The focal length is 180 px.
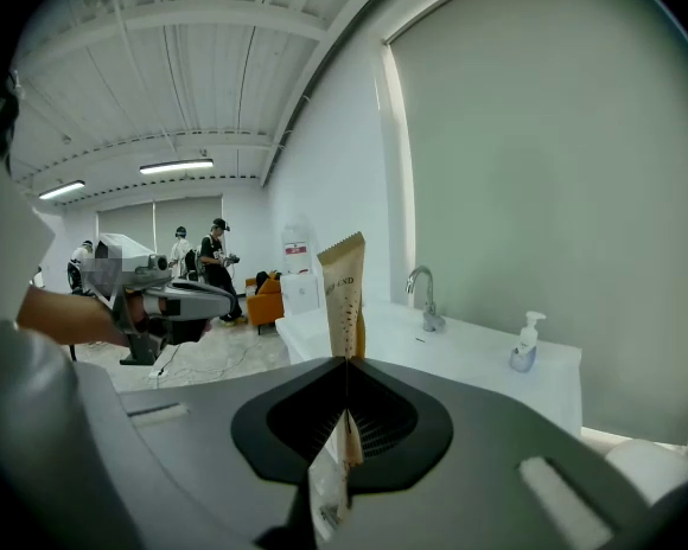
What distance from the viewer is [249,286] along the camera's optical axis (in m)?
3.642

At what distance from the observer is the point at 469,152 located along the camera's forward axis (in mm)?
559

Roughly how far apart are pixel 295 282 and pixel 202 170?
370.4 centimetres

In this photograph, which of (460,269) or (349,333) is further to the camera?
(460,269)

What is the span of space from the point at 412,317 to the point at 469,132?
0.843m

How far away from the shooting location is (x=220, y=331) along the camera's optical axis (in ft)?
7.837

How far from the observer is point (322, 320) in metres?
0.835

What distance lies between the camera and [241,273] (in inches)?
164.24

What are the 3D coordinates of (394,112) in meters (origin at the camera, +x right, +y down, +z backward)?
(0.273, -0.908, -0.761)

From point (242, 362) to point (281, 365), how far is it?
0.466m

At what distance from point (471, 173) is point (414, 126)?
443 millimetres

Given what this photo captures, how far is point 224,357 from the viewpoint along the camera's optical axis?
1753 mm

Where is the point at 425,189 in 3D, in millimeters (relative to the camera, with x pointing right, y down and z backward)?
(403, -429, -790)

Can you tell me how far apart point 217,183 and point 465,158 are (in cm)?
495.5

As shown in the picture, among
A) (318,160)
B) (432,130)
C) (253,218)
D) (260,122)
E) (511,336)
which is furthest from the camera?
(253,218)

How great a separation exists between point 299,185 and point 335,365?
2132 millimetres

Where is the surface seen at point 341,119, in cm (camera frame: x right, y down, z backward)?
(-3.0, -110.1, -102.1)

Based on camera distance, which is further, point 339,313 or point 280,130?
point 280,130

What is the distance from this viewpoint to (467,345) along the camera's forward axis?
497 millimetres

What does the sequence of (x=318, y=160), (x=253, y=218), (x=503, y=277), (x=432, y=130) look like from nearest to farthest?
(x=503, y=277)
(x=432, y=130)
(x=318, y=160)
(x=253, y=218)

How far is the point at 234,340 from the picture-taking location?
2131 millimetres

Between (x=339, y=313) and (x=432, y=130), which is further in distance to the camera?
(x=432, y=130)

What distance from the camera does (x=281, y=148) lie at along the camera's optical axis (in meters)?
2.482
